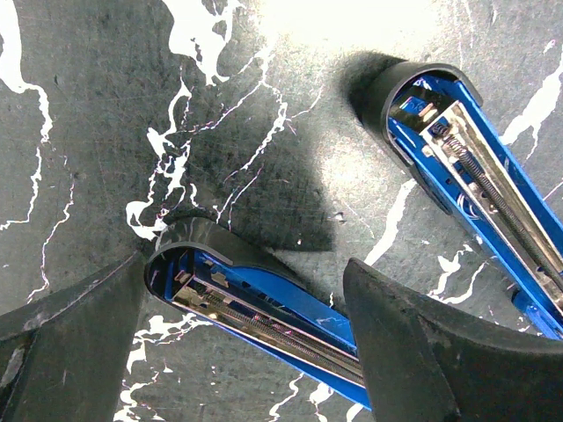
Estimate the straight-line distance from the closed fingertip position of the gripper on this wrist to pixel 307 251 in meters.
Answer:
0.03

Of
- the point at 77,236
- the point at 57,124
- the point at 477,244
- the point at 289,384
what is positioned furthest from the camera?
the point at 289,384

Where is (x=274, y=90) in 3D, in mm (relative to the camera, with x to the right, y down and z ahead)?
(-2, -40, 126)

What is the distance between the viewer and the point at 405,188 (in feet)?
0.51

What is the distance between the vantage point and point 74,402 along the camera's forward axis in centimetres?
8.5

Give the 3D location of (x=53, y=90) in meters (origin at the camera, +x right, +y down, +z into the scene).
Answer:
(-0.072, -0.038, 0.113)

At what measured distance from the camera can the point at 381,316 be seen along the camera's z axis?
0.11 m

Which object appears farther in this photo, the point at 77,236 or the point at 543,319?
the point at 543,319

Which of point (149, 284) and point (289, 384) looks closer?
point (149, 284)

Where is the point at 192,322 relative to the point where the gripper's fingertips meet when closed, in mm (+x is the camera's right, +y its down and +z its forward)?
(-25, 31, 20)

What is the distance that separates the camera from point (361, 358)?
0.13 m

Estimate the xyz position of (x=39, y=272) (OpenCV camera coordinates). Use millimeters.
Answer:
(-97, 24, 143)

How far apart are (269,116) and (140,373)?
138 millimetres

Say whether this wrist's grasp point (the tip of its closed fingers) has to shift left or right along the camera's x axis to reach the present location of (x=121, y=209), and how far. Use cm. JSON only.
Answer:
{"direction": "left", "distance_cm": 4.3}

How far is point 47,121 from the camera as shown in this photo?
117 millimetres

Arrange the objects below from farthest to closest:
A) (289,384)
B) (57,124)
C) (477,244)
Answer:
1. (289,384)
2. (477,244)
3. (57,124)

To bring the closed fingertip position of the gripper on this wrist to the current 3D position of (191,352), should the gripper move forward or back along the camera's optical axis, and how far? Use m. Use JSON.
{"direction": "forward", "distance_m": 0.029}

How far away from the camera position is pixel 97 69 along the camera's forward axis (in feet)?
0.37

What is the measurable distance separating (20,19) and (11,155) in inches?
1.70

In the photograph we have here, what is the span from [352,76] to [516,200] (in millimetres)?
67

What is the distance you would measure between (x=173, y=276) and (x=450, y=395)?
0.09 metres

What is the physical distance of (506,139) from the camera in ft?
0.49

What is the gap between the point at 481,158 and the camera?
0.12 meters

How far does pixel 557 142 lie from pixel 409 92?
82 millimetres

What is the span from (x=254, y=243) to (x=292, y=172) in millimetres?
33

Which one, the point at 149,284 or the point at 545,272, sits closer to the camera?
the point at 149,284

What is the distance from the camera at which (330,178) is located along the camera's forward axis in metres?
0.15
